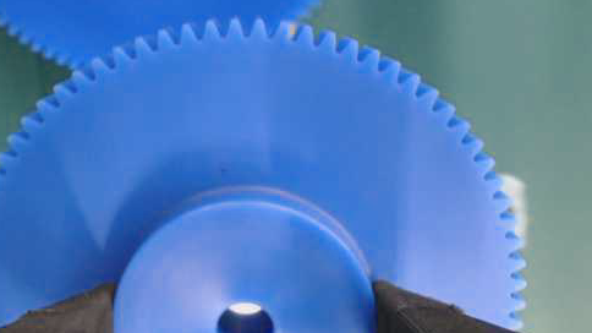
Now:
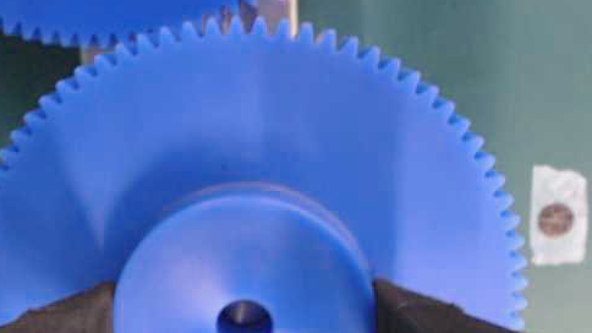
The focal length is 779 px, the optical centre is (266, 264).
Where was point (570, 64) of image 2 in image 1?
[506, 96]
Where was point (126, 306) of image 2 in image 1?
moved
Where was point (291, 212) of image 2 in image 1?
moved
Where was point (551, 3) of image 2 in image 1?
[489, 51]
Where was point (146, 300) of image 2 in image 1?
moved
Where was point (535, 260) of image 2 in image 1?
hidden
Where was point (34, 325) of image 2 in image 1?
on the gripper
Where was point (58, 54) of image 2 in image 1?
hidden
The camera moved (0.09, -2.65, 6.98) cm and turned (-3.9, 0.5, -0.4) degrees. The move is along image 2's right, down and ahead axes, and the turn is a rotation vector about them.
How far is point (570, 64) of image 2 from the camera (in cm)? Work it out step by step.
Same point in image 1: (506, 96)
Lens distortion: small
Without the rotation = (506, 96) rotated by (3.9, -0.5, 0.4) degrees = (504, 42)
Shift in x = 504 - 570 = -66 px
Pixels from centre = 504 - 266 = 238 px
Depth = (focal length * move right - pixels from centre * move ahead) / shift = (779 * 0.09 - 238 * 6.98) / (-66) = (70.11 - 1661.24) / (-66) = -1591.13 / (-66) = 24.1 cm
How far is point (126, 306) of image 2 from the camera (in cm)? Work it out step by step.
Same point in image 1: it moved, so can't triangulate
Depth by eye ~ 14.4 cm
